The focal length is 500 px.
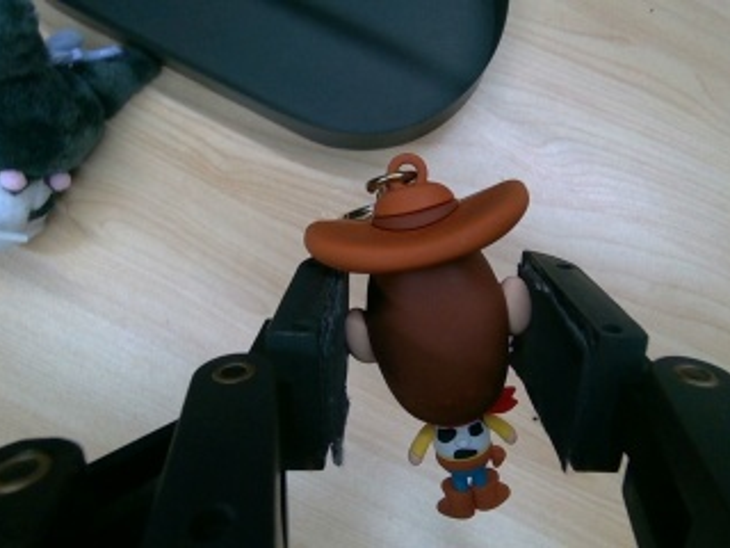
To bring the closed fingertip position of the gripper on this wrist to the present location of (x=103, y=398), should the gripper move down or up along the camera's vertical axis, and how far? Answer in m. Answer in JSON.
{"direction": "down", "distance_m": 0.059}

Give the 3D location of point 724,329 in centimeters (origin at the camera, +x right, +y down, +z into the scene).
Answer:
(20.2, 3.1, 26.4)

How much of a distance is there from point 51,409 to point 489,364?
0.27m

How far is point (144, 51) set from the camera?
0.878 feet

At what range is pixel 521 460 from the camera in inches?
10.49

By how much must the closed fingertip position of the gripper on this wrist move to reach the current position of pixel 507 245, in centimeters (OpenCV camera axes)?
(6.4, -2.4, 15.9)

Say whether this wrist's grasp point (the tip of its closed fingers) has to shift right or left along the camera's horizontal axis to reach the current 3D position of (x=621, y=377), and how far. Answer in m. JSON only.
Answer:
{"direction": "right", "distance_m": 0.024}

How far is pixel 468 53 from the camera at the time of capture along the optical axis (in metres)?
0.27

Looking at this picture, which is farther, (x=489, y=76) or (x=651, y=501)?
(x=489, y=76)

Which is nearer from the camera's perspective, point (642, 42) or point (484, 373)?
point (484, 373)

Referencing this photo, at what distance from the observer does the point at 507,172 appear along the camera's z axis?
273 mm

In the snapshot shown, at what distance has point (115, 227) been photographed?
0.28m

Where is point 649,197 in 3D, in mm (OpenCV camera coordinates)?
(160, -43, 269)

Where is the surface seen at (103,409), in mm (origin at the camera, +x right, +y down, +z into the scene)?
(-141, 74, 275)

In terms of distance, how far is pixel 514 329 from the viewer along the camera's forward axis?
3.93 inches

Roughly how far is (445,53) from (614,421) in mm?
246

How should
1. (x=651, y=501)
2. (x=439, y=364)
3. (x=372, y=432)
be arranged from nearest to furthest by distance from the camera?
(x=651, y=501) → (x=439, y=364) → (x=372, y=432)

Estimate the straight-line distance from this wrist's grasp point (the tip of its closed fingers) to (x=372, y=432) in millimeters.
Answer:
176

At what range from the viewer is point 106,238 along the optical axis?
27.9cm

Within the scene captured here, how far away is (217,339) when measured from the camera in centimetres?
27.4

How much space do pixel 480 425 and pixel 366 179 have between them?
0.19 meters

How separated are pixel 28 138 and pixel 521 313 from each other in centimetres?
23.4

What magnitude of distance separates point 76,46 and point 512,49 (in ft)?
0.74

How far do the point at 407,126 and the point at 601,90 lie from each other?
11.8cm

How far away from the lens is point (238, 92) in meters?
0.26

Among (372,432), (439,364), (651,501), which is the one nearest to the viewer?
(651,501)
